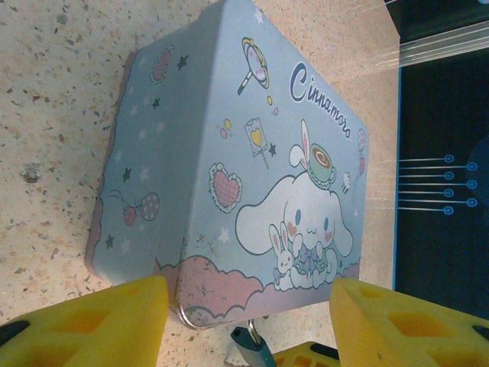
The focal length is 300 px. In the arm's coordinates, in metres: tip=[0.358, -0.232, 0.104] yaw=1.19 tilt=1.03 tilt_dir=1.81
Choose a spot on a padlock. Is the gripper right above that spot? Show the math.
Padlock: at (252, 345)
Going straight down, the gripper lands at: (211, 283)
Offset right in the image ~ 0.068 m
Offset up in the image ~ -0.057 m
Image right, in the arm's axes = (cos(yaw), sin(yaw)) = (cos(1.19), sin(1.19)) = (0.372, 0.928)
Image up, in the arm's axes = (-sin(yaw), cos(yaw)) = (-0.928, 0.372)
Move = offset right * image right + offset up * image up = 0.068 * (0.372, 0.928) + (-0.057) * (-0.928, 0.372) = (0.078, 0.042) m
Target = tip + move = (0.358, -0.232) + (0.078, 0.042) = (0.436, -0.190) m
Distance to move = sqrt(0.078**2 + 0.042**2) = 0.089 m
Lined up (within 0.02 m)? 0.089 >= 0.02, so no
